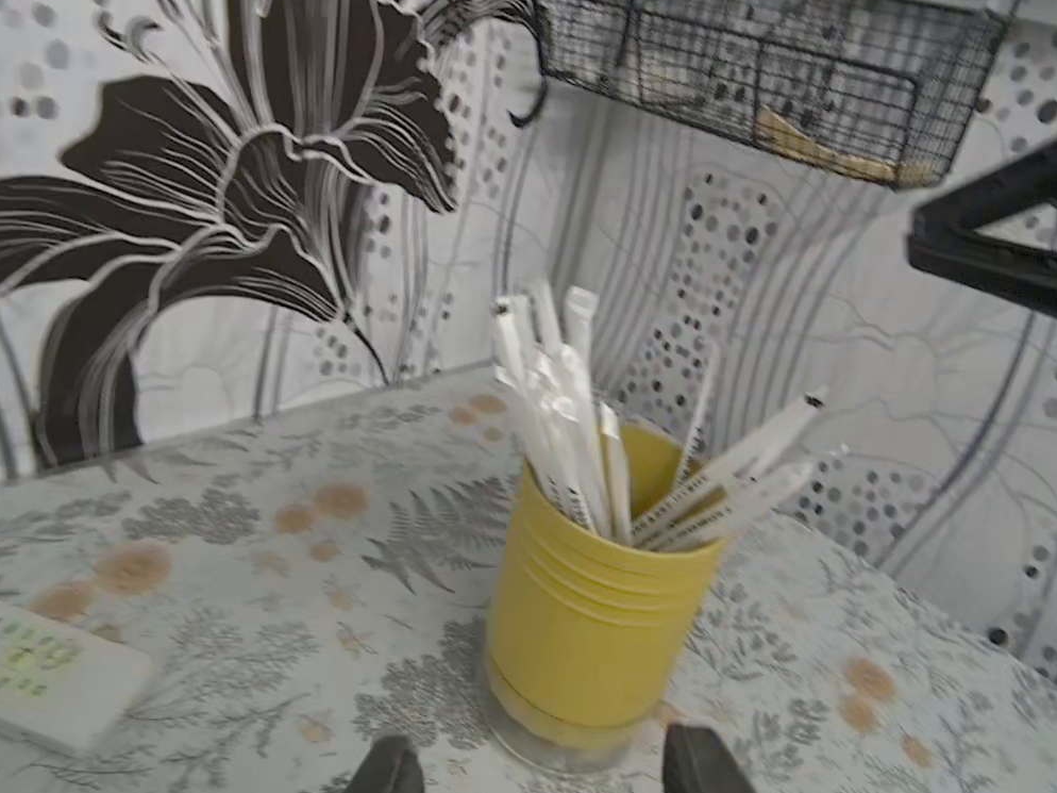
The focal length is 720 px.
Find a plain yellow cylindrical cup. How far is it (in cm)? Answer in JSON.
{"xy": [590, 617], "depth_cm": 34.9}
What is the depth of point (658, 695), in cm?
39.1
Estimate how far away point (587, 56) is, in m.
0.758
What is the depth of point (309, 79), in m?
0.576
